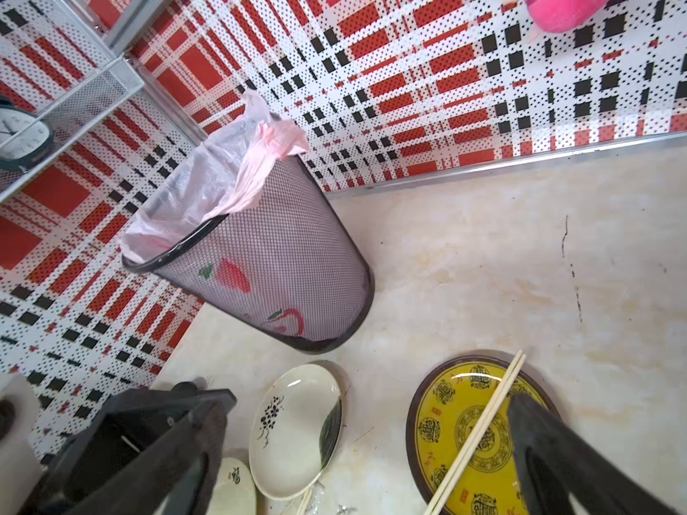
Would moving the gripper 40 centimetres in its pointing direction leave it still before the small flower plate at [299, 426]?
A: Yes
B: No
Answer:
B: No
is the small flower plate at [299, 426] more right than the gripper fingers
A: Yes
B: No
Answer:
B: No
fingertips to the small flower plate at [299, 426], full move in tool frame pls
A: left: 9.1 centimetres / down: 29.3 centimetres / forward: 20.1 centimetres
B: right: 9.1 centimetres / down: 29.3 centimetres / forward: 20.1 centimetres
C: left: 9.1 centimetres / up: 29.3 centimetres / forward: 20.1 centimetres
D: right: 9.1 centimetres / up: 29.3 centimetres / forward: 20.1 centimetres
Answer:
A: left: 9.1 centimetres / down: 29.3 centimetres / forward: 20.1 centimetres
